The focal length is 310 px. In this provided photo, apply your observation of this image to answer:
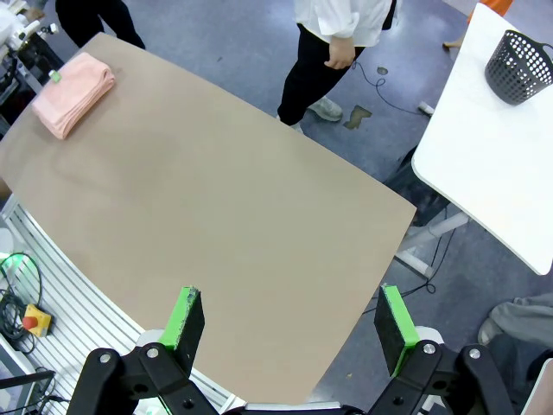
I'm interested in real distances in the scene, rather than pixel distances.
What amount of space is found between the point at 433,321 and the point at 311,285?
1.254 meters

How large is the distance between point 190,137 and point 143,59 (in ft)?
1.164

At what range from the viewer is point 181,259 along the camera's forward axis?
2.194 feet

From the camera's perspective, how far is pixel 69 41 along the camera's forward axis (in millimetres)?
1979

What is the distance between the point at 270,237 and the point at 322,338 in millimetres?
252

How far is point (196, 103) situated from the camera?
30.87 inches

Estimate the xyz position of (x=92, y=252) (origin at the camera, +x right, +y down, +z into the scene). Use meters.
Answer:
(-0.448, 0.096, 0.660)

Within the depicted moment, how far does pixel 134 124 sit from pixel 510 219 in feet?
3.625

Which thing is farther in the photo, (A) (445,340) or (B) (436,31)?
(B) (436,31)

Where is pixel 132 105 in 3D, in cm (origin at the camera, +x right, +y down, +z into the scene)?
(-40.6, -30.0, 77.6)

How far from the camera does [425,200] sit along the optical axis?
1.467 m

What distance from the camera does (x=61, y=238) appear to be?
2.183 ft

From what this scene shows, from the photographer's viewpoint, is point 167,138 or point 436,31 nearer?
point 167,138

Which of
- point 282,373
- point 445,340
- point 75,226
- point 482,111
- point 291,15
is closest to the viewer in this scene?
point 282,373

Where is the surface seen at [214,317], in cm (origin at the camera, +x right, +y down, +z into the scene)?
(-13.5, 22.4, 63.7)

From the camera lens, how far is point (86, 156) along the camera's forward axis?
730mm

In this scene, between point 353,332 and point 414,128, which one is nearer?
point 353,332

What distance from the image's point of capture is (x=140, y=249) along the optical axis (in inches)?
26.38

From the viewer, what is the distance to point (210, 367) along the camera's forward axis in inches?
23.83

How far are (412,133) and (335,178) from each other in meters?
1.363

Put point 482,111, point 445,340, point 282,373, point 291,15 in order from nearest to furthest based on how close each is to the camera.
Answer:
point 282,373 → point 482,111 → point 445,340 → point 291,15

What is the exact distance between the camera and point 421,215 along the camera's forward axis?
5.001 ft

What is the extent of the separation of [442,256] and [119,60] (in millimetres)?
1820
